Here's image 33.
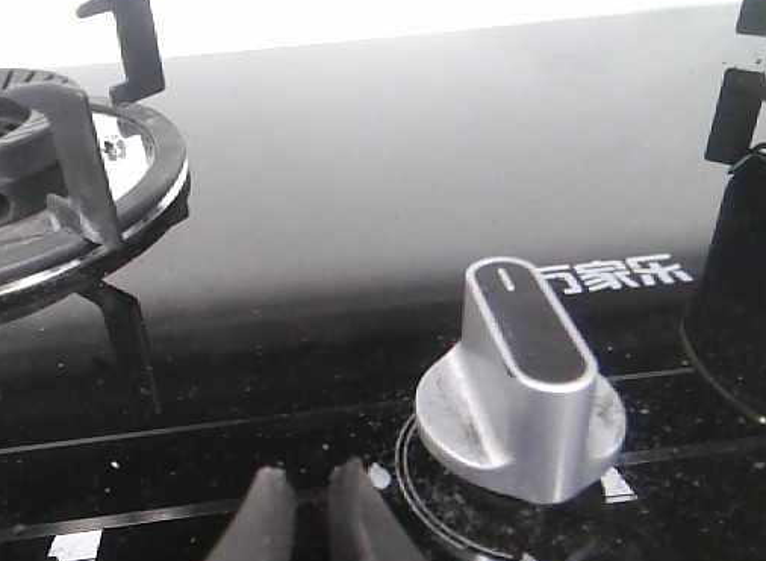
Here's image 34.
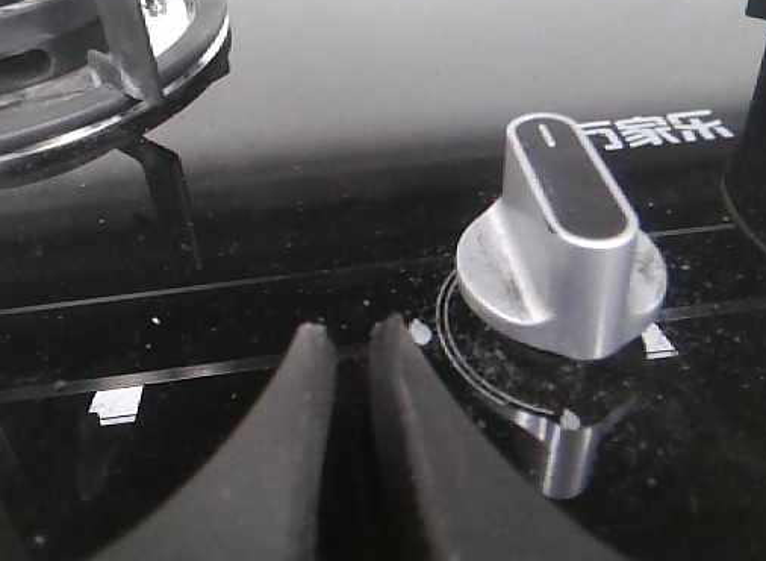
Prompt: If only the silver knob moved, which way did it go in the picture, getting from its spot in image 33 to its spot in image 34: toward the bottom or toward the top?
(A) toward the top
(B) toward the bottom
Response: A

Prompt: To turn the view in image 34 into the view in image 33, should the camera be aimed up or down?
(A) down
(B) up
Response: B

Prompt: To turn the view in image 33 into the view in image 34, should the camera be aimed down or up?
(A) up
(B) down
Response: B

